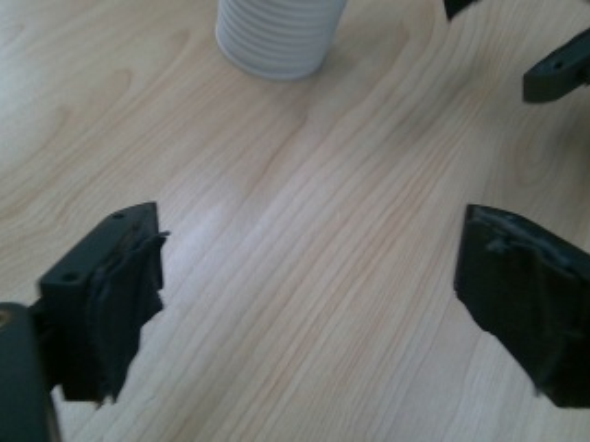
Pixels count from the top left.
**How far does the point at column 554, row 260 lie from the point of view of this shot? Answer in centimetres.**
7.5 cm

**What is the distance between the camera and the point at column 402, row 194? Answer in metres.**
0.229 m

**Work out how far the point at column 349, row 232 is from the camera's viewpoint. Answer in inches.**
8.1 in

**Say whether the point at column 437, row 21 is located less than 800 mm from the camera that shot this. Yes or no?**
yes

